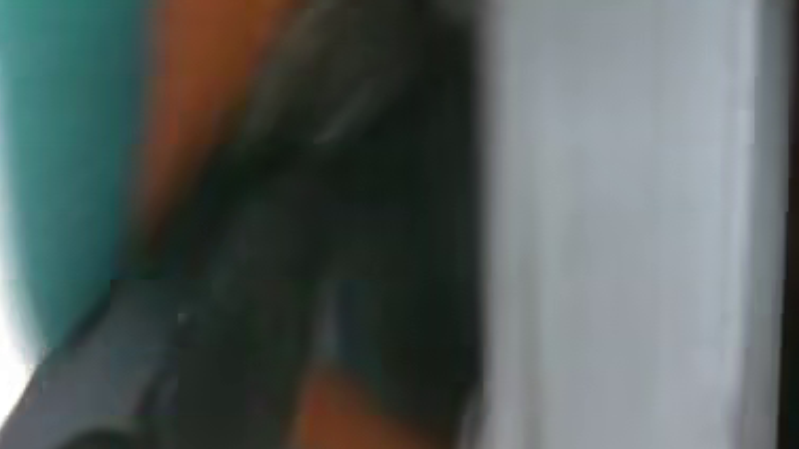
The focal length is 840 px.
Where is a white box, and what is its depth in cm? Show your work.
Pixel: (622, 174)
Opposite edges: (484, 188), (785, 191)
Apparent size = sqrt((785 - 484)**2 + (191 - 188)**2) = 301 px
Physical size ~ 3.0 cm
Distance from the camera = focal length * physical size / apparent size = 840 * 3.0 / 301 = 8.4 cm
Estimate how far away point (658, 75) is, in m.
0.080
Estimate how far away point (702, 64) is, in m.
0.079
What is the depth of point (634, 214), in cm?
8.3
